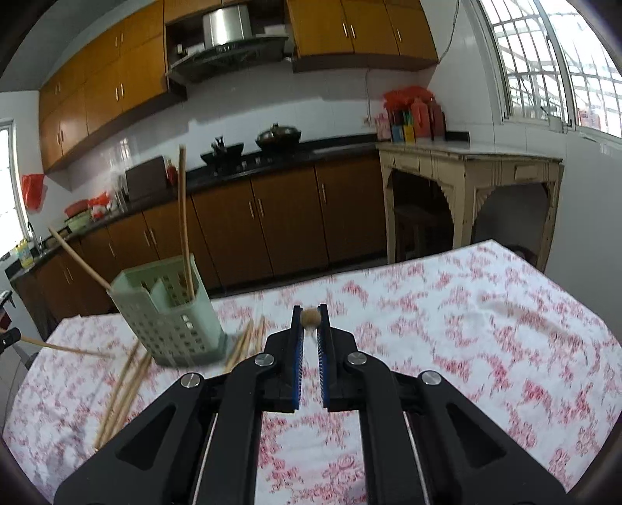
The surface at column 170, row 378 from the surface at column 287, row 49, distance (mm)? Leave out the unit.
1859
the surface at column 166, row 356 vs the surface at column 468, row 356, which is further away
surface at column 166, row 356
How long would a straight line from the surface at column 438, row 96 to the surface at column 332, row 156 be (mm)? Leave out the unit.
1179
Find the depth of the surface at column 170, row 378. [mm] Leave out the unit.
264
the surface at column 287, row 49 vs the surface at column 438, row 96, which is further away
surface at column 438, row 96
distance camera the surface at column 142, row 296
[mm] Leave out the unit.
224
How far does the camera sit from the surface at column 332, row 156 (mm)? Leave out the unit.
1299
